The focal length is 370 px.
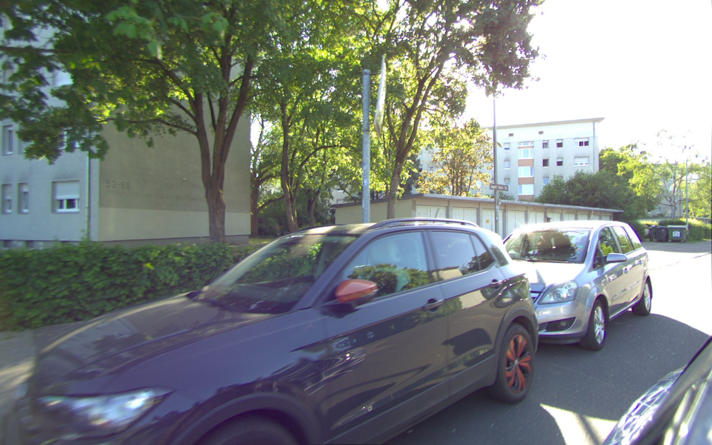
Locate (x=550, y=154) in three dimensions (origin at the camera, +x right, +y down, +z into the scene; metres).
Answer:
(29.53, -9.06, 54.54)

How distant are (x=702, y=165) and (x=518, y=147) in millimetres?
22318

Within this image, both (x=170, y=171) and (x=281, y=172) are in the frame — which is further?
(x=170, y=171)

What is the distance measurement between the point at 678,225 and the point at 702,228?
275 inches

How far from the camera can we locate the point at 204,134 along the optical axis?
1317cm

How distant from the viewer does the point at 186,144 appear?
19659 mm

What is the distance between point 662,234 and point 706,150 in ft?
111

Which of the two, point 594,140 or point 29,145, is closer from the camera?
point 29,145

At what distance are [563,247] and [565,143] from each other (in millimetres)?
55536

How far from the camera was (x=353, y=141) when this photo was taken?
15.3m

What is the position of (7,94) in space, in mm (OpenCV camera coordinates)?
(-5568, -1931, 5973)

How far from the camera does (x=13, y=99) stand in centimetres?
695

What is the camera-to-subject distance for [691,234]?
32.0m

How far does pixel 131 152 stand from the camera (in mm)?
16572

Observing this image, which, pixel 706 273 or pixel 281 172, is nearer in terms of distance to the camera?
pixel 706 273

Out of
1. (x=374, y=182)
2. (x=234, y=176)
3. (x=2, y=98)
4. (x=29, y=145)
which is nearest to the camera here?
(x=2, y=98)

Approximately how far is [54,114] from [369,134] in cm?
1086

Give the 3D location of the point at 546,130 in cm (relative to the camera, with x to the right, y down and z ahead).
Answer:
(2902, -1252, 5477)

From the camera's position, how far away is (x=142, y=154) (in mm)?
17140

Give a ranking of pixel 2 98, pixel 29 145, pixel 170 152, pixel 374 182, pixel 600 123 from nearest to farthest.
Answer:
pixel 2 98 → pixel 29 145 → pixel 170 152 → pixel 374 182 → pixel 600 123

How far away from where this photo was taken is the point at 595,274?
15.2ft

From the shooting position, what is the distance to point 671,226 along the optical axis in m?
32.0

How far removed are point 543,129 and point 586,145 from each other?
6.10 meters
